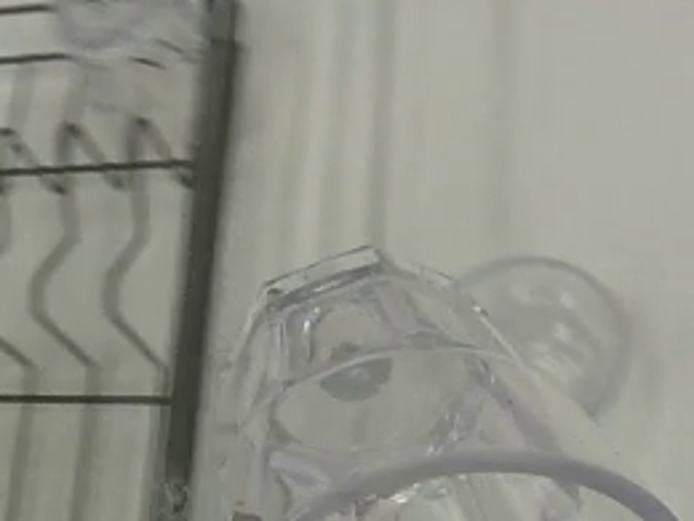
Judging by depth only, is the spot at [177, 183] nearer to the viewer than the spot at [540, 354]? No.
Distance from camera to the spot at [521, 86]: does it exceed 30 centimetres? Yes.
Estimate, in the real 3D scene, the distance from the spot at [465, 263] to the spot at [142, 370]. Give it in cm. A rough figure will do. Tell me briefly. Close to 14 centimetres.
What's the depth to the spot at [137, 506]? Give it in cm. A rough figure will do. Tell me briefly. Looks like 42 centimetres.
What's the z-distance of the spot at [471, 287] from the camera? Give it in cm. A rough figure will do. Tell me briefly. Somewhere near 44 centimetres.
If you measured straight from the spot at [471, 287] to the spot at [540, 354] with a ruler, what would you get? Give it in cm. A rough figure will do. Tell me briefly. About 4 centimetres apart.
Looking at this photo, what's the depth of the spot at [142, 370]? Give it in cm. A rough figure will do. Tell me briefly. Estimated at 44 centimetres.
